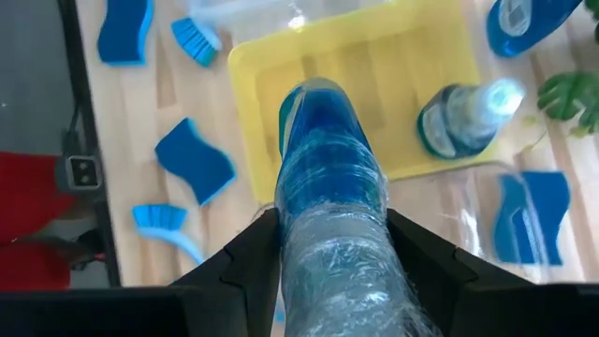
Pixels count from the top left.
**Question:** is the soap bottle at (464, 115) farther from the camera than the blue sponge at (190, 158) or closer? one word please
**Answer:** Closer

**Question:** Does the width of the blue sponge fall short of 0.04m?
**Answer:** No

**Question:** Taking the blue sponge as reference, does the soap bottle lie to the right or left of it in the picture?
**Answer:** Right

